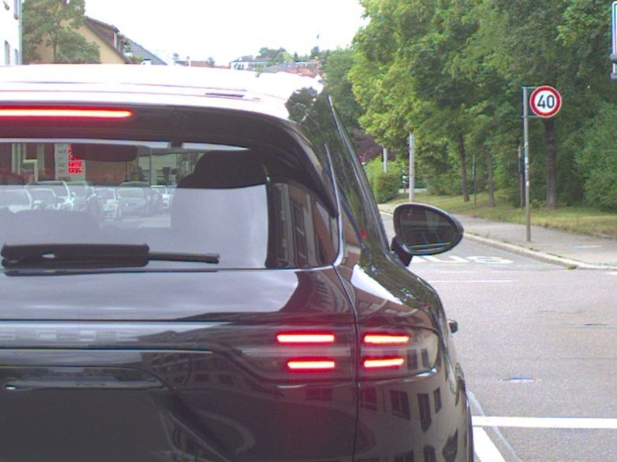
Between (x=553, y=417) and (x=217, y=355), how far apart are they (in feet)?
30.3

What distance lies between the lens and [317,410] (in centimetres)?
537

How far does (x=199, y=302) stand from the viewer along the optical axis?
536 centimetres

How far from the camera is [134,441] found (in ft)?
17.6

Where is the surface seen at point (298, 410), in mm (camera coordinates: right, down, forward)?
(-22, 361, 5385)

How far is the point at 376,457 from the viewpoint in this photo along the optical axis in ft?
17.7

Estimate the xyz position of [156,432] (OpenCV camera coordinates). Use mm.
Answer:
(-304, 400, 5307)

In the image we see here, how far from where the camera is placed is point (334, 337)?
5.40m

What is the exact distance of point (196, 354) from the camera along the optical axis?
5315mm

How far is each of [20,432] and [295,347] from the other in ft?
1.89

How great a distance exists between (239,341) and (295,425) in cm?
22

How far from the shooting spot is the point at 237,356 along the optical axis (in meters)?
5.37

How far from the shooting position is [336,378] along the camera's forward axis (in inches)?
216

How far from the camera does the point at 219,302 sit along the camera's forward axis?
5318mm

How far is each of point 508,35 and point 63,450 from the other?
57024mm

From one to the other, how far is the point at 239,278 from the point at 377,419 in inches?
15.6

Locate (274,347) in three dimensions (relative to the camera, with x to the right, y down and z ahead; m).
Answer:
(-0.07, 0.23, 5.35)
